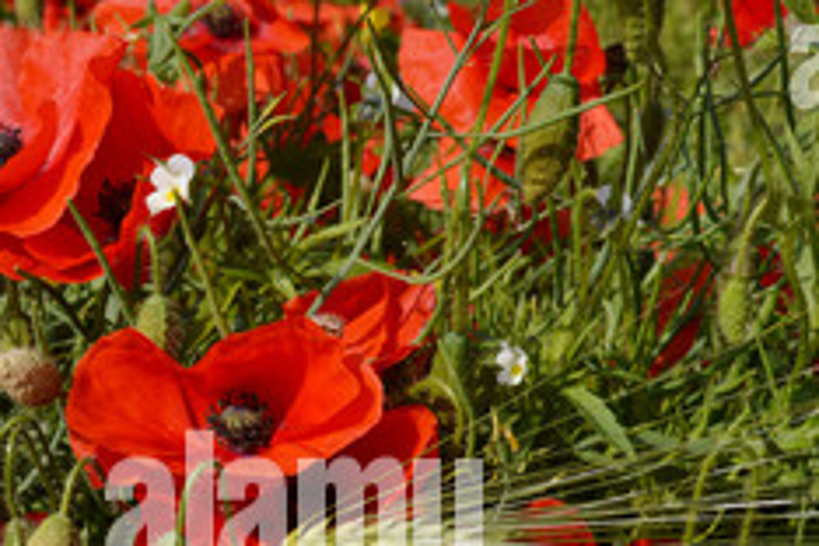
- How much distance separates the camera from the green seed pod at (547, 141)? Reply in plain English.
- About 66.4 cm from the camera.
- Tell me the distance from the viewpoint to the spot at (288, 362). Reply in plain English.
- 60.3 cm from the camera.
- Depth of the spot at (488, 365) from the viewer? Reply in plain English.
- Around 66.3 cm.
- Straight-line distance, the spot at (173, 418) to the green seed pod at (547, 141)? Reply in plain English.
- roughly 11.8 cm
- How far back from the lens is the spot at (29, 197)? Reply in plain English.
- I'd estimate 62.1 cm.
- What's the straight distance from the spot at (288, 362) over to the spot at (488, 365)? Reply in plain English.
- Estimated: 7.4 cm.
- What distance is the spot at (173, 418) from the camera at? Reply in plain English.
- Its depth is about 60.4 cm.
